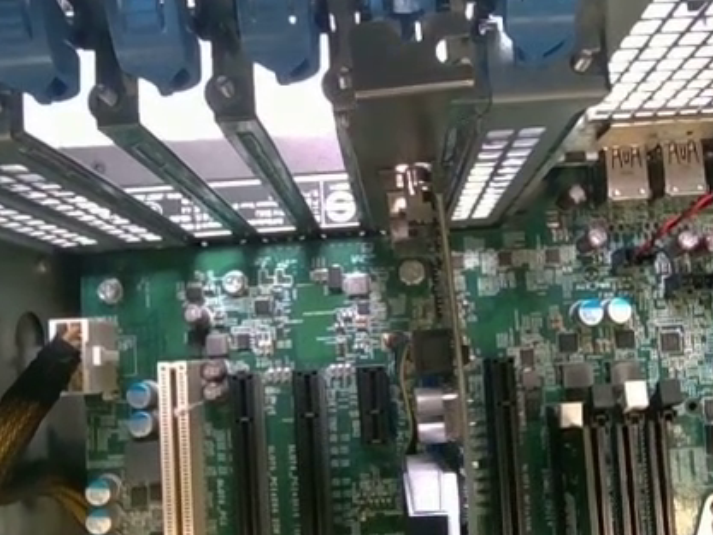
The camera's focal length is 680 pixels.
how far is it the surface at x=192, y=188 to the motherboard near x=318, y=323
Tell me briefly.
roughly 73 millimeters
Compare the depth of the surface at x=407, y=84 and the surface at x=411, y=250; which is closer to the camera? Answer in a sentence.
That's the surface at x=407, y=84.
Could you check if the motherboard near x=318, y=323 is closer to the camera than 400 millimeters? Yes or no?
Yes
Straight-line distance, the surface at x=411, y=250 to the surface at x=407, y=84? Tell me briefly.
approx 112 millimeters
Depth estimate for the surface at x=187, y=141, please. Tell me briefly.
134 millimeters or so.
Work out how far the surface at x=332, y=265 is from the camera's viewpoint. Tell me briefly.
Roughly 224 millimeters.
Not the pixel distance, the real one: how far is the surface at x=187, y=141 from the surface at x=332, y=265? Tell me briefly.
roughly 97 millimeters
